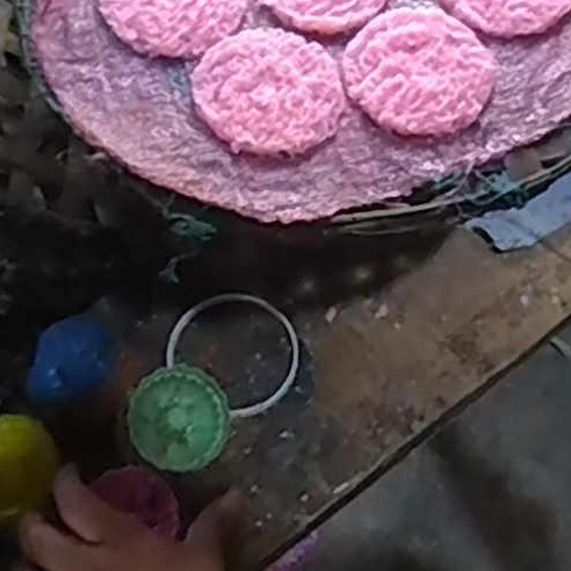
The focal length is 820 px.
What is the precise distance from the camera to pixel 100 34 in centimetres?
44.4

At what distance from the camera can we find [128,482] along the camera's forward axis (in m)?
0.543

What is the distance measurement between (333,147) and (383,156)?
0.084 feet

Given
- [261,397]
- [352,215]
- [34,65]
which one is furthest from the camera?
[261,397]

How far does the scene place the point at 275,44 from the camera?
43.3 centimetres

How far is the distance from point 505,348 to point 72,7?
365 mm

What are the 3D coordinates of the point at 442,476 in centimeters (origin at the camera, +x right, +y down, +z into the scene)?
(24.5, 29.2, 129.6)

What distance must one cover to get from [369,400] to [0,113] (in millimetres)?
308

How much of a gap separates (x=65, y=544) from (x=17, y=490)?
0.073 meters

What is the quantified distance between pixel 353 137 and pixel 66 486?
0.248 meters

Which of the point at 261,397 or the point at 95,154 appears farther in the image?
the point at 261,397

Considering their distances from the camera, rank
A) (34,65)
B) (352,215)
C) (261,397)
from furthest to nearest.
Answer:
1. (261,397)
2. (34,65)
3. (352,215)

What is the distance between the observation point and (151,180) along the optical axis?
39.6 centimetres

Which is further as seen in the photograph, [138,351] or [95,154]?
[138,351]

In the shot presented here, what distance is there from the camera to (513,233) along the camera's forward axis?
0.612 m

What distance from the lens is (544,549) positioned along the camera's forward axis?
1.260 meters

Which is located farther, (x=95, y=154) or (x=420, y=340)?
(x=420, y=340)

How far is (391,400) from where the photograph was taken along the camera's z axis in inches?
22.32

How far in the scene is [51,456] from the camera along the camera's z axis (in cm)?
53.8

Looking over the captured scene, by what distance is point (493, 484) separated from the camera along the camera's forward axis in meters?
1.297

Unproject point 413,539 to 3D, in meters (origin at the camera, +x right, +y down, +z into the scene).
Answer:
(0.190, 0.368, 1.241)

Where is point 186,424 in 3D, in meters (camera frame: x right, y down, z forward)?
(-0.061, 0.085, 0.534)

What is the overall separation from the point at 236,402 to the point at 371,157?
233 mm
